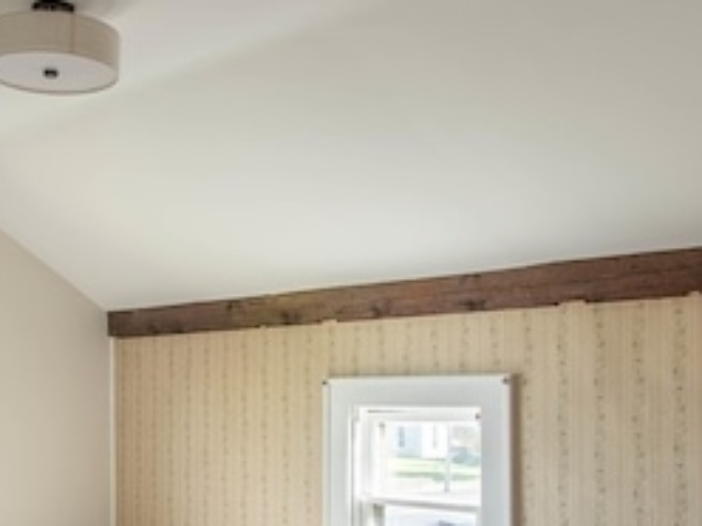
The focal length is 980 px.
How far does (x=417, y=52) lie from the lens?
3.45 metres

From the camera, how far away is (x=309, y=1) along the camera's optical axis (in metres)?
3.27

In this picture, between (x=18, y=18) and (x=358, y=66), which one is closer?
(x=18, y=18)

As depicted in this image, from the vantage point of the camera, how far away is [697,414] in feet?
13.2

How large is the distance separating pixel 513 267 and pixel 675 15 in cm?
159

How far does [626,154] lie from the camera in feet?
12.1

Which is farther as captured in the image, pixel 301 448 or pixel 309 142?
pixel 301 448

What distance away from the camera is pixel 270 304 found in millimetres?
5325

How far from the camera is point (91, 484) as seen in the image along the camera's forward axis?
587 cm

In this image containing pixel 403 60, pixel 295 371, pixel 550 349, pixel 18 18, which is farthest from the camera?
pixel 295 371

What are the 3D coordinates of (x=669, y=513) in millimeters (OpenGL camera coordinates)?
(1205, -986, -4042)

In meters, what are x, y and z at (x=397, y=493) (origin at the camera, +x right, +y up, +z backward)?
(0.22, -1.13, -4.84)

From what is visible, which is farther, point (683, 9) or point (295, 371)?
point (295, 371)

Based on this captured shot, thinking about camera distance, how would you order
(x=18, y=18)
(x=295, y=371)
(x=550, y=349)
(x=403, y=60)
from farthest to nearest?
(x=295, y=371) > (x=550, y=349) > (x=403, y=60) > (x=18, y=18)

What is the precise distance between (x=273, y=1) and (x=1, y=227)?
2898mm

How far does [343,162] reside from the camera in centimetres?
409

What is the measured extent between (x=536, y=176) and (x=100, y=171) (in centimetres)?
201

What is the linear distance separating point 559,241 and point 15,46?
2.35 metres

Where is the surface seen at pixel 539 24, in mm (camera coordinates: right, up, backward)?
(533, 702, -3228)

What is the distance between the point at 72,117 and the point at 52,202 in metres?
0.89

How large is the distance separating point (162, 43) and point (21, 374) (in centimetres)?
275

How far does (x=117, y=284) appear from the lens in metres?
5.75

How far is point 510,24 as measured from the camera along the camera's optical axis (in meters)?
3.25
